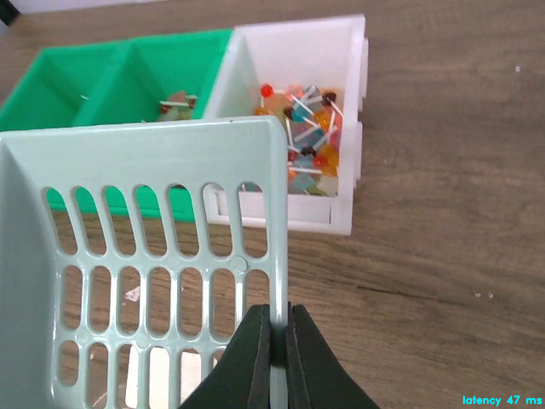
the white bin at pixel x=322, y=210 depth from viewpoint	24.6 cm
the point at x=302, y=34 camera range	29.9 cm
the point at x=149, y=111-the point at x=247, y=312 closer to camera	The point at x=247, y=312
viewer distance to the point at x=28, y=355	11.0 cm
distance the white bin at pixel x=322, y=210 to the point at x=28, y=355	18.7 cm
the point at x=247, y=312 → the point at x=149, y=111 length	34.1 cm
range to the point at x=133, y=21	52.3 cm
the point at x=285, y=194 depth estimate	8.3 cm
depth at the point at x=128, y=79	33.9 cm
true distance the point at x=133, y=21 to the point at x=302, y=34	36.0 cm
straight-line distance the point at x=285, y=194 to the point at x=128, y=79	32.2 cm
